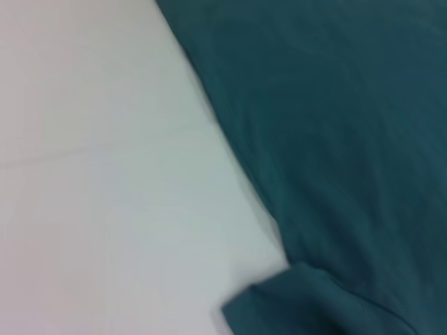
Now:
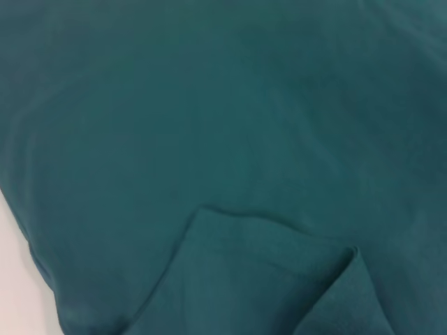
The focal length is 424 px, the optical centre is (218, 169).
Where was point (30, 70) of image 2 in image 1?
[252, 58]
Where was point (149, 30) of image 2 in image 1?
[347, 61]
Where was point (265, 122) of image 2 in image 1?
[440, 150]
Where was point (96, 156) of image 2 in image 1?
[304, 131]
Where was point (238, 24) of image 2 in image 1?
[419, 79]
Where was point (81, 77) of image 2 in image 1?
[292, 75]
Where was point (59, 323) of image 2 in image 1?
[274, 231]
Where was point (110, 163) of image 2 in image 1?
[314, 139]
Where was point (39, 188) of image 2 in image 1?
[258, 138]
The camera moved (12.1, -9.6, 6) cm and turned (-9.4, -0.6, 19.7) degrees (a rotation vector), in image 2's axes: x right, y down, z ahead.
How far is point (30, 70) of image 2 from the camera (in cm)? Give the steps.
Match in image 1: (252, 58)
Lens distortion: small
Corrected for the turn = (252, 58) rotated by (9.4, 0.6, -19.7) degrees = (204, -25)
Shift in x = 204 − 30 = 174 px
Pixels from centre = 204 − 218 = -14 px
Depth = (focal length × move right − pixels from centre × move ahead) / shift = (424 × 12.1 − (-14) × 6) / 174 = (5130.4 − (-84)) / 174 = 5214.4 / 174 = 30.0 cm
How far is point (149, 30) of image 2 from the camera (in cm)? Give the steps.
Match in image 1: (347, 61)
Lens distortion: small
Corrected for the turn = (347, 61) rotated by (9.4, 0.6, -19.7) degrees = (301, -58)
Shift in x = 301 − 149 = 152 px
Pixels from centre = 301 − 218 = 83 px
Depth = (focal length × move right − pixels from centre × move ahead) / shift = (424 × 12.1 − 83 × 6) / 152 = (5130.4 − 498) / 152 = 4632.4 / 152 = 30.5 cm
